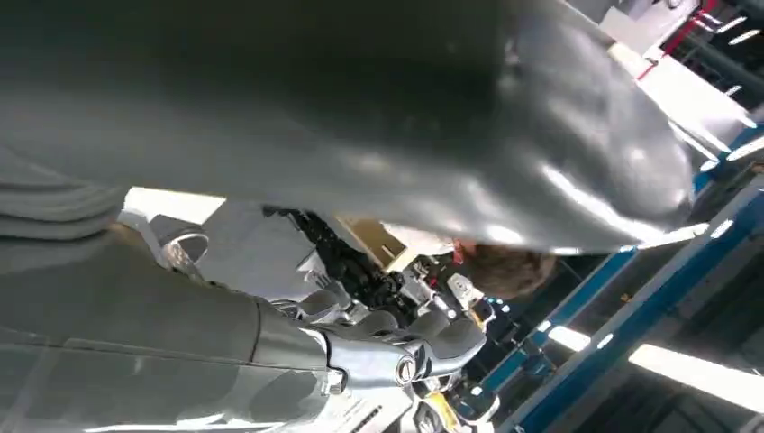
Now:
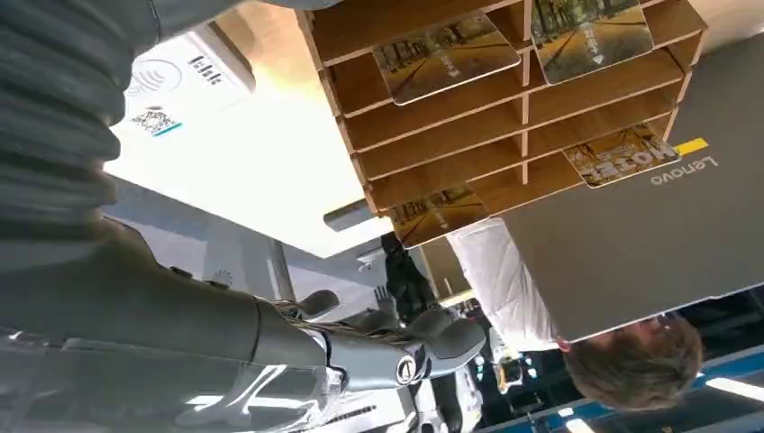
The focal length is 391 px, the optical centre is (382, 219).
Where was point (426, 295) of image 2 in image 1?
[369, 267]
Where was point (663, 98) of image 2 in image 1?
out of view
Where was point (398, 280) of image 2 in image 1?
[336, 263]
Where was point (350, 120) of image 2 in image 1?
out of view
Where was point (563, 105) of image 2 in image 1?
out of view
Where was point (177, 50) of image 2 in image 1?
out of view
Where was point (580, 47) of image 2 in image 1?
out of view
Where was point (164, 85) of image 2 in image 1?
out of view
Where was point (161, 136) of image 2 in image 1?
out of view
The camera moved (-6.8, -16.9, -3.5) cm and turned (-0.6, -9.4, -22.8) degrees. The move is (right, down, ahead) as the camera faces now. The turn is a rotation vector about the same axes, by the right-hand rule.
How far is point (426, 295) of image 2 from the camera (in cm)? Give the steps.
Match in image 1: (369, 267)
Lens distortion: small
Corrected for the turn = (369, 267) rotated by (0.6, 9.4, 22.8) degrees = (415, 267)
Parallax in y = 267 - 295 = -28 px
Pixels from centre = 267 - 219 = 48 px
Depth = (focal length * move down - pixels from centre * move ahead) / parallax = (391 * (-16.9) - 48 * (-3.5)) / (-28) = (-6607.9 - (-168)) / (-28) = -6439.9 / (-28) = 230.0 cm
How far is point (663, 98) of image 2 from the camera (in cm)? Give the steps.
Match in image 1: out of view, so can't triangulate
Estimated depth ≈ 24.5 cm
